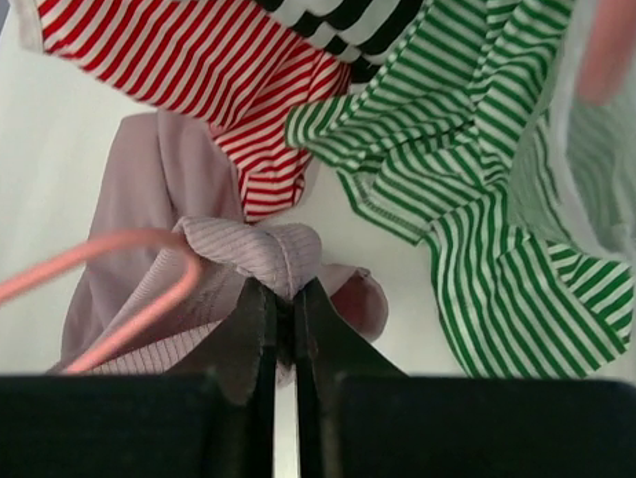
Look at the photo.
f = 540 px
What depth would a depth sensor at the camera report for pixel <461, 149>? Its depth is about 14.0 in.
Give me the depth of pixel <477, 356>. The depth is 14.3 in.
how far between pixel <461, 149> and pixel <482, 276> Around 3.3 in, point to point.
Is distance camera to pixel <401, 331> smaller than 7.4 in? no
What's the distance between pixel <477, 356> and pixel <544, 163>? It's about 8.8 in.
Which sits closer to the camera, pixel <544, 163> or pixel <486, 250>, in this frame? Pixel <544, 163>, by the look of it.
Checking: how far is pixel <482, 276> from my camera right now? The camera is 14.3 in from pixel <482, 276>.
